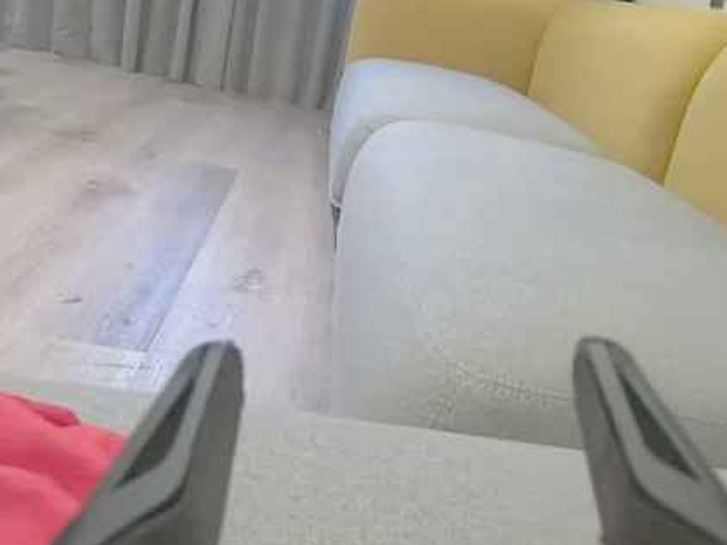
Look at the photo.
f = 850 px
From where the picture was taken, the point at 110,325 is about 51.3 in away.
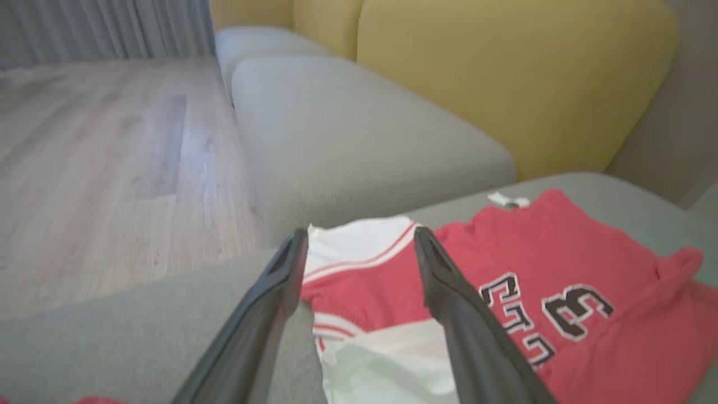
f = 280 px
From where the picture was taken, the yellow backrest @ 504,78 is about 26.3 in away.
